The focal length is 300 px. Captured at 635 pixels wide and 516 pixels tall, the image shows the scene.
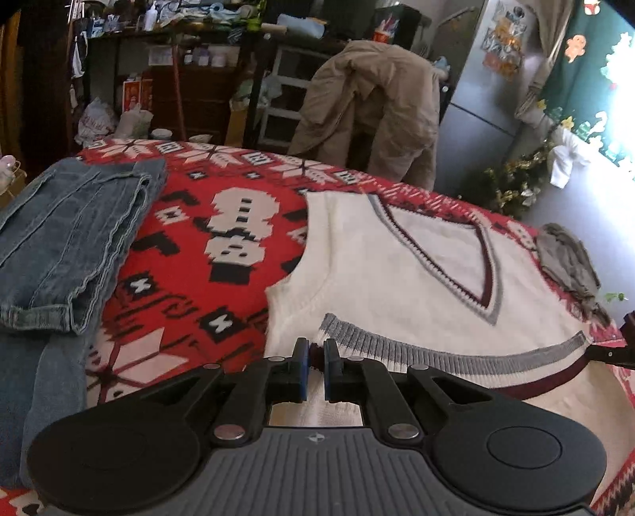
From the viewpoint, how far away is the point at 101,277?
0.153 m

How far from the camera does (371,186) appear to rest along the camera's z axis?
41.2 cm

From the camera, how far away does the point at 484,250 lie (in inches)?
14.17

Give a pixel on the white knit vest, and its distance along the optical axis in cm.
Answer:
(389, 278), 25.7 cm

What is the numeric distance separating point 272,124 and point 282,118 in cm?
7.4

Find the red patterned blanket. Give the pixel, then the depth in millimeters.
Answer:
[254, 191], 317 millimeters

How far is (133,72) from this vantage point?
1.348 meters

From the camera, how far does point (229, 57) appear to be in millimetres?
1228

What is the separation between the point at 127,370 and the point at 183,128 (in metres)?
1.588

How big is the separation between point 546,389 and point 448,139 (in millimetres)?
1553

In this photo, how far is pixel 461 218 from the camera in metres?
0.427

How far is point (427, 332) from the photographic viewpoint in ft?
0.728

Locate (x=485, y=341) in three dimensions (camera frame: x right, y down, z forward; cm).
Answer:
(15.2, 5.9, 23.1)

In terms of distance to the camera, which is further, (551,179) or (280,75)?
(280,75)

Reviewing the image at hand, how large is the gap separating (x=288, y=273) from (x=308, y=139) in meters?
0.995

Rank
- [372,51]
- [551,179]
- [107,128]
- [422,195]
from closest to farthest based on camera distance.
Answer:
[422,195], [372,51], [551,179], [107,128]

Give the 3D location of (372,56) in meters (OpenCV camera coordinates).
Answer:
(0.187, -0.749, 0.785)

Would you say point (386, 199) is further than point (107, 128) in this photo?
No

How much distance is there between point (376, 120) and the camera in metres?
0.982
